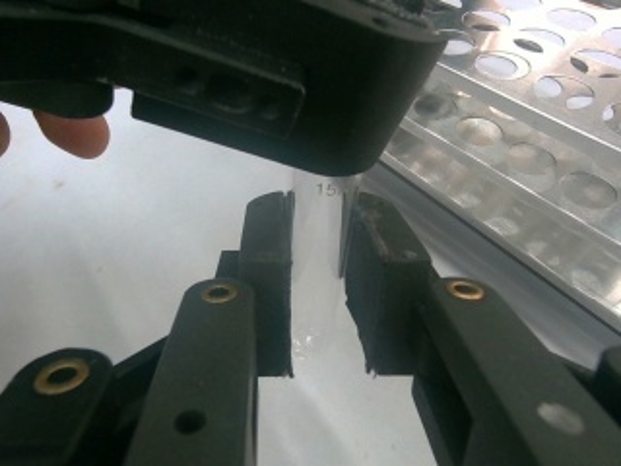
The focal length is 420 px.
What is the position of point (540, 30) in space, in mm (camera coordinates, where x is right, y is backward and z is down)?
(90, -170, -80)

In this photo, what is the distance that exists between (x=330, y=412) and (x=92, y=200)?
16.1cm

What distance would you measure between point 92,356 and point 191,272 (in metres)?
0.131

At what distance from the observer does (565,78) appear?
5.92 inches

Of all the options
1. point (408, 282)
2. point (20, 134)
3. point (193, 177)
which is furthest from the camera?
point (20, 134)

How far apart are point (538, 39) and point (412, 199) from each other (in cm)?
8.5

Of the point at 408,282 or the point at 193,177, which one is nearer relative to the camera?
the point at 408,282

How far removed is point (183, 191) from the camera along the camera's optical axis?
0.221 meters

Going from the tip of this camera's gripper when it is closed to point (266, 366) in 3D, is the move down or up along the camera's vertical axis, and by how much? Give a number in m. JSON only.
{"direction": "down", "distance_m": 0.020}

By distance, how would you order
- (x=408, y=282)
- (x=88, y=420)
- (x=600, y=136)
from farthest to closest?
1. (x=600, y=136)
2. (x=408, y=282)
3. (x=88, y=420)

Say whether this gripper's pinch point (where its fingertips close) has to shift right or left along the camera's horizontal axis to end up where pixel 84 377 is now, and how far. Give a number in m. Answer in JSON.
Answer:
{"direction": "left", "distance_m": 0.033}

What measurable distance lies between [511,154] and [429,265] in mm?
113

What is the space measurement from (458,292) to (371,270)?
0.054 feet

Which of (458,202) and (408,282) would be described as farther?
(458,202)

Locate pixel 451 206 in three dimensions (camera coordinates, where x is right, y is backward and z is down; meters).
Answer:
(0.065, -0.201, -0.012)

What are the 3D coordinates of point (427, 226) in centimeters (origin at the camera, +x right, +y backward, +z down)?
(5.6, -20.6, -0.3)

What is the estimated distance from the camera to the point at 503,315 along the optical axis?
0.227ft

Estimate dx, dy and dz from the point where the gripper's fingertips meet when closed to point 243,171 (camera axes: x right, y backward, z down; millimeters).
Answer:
(-39, -118, -40)

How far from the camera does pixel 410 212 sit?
211 millimetres

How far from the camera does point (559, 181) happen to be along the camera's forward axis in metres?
0.160

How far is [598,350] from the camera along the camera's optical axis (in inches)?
6.57

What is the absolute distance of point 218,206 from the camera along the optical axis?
21.4 cm

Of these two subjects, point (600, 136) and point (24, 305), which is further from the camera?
point (24, 305)

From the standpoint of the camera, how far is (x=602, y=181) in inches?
5.91

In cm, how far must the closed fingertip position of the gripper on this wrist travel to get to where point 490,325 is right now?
5.3

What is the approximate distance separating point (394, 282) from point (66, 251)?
0.178 meters

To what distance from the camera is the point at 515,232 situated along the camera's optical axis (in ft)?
0.594
